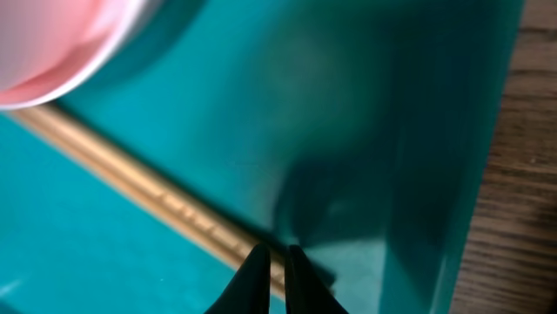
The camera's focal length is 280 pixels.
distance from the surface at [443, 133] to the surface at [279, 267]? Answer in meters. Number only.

0.072

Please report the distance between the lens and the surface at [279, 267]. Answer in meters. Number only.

0.106

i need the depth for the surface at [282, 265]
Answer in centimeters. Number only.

10.5

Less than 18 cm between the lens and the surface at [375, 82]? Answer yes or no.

yes

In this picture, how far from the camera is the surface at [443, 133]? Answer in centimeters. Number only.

7.4

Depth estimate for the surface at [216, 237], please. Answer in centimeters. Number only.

10.4

